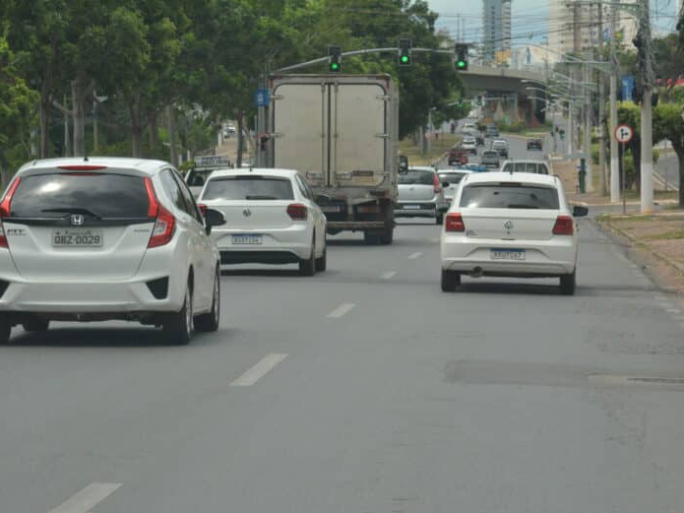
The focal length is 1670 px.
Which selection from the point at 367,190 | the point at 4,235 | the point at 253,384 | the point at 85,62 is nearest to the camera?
the point at 253,384

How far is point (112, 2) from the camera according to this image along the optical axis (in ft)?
147

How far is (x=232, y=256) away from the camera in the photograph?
25.1 meters

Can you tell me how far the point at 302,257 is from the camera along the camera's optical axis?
25.1 meters

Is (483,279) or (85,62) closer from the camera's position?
(483,279)

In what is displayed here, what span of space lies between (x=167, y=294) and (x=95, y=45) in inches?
1169

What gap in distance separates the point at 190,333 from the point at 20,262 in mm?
1711

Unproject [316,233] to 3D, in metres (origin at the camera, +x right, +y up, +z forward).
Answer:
(-0.39, 0.35, 25.78)

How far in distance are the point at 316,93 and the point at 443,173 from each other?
24668 mm

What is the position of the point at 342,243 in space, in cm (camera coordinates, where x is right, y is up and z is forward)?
(0, 29, 3772)

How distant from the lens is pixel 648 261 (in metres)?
32.0

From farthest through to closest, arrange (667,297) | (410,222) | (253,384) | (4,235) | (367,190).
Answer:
(410,222) > (367,190) > (667,297) > (4,235) > (253,384)

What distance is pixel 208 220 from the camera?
1707 centimetres

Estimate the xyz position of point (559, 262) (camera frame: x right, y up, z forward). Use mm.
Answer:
(2860, -78, 22013)

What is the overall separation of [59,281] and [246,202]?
11010mm

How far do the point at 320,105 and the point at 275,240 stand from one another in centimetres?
938

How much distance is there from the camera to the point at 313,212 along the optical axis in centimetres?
2576

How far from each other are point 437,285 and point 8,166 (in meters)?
20.9

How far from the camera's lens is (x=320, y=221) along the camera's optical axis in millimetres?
26343

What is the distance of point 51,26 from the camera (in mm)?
40344

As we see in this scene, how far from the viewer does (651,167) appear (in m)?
55.0

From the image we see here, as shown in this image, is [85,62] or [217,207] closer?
[217,207]

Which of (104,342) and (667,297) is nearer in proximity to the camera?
(104,342)
